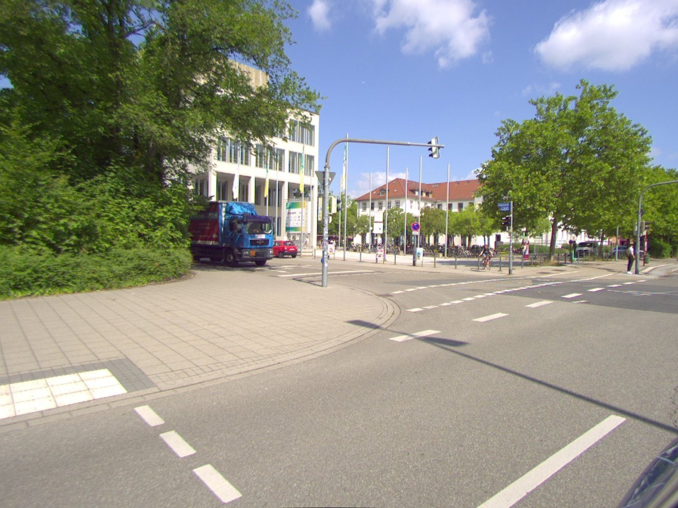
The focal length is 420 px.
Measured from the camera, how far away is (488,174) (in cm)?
2858

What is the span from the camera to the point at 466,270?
83.6 ft

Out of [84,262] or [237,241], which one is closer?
[84,262]

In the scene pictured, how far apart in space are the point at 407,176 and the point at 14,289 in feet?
145

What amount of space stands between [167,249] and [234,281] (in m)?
2.58

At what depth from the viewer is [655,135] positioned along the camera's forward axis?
26.9 metres

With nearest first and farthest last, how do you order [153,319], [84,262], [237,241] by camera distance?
1. [153,319]
2. [84,262]
3. [237,241]

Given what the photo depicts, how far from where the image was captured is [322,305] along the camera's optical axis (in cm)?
1026

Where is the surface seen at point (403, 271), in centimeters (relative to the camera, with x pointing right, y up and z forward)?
(368, -93, 2400)

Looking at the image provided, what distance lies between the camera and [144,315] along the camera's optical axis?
784 cm

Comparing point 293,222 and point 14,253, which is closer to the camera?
point 14,253

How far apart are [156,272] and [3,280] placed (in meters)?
4.82

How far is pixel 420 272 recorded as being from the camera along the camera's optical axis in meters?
23.0

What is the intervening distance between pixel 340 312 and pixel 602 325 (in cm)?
522

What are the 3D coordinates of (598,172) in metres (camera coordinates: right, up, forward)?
(15.59, 4.71, 25.49)

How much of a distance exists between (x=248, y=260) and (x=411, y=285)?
1167 centimetres

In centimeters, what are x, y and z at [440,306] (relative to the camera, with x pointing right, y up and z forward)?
(260, -129, 1080)

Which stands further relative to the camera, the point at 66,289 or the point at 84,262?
the point at 84,262

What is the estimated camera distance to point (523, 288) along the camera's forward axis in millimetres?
14994

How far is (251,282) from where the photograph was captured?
1524 cm

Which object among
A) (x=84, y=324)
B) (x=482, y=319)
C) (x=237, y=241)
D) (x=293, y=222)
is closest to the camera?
(x=84, y=324)

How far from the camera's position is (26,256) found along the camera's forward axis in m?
9.69

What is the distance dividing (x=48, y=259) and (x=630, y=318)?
12.9m
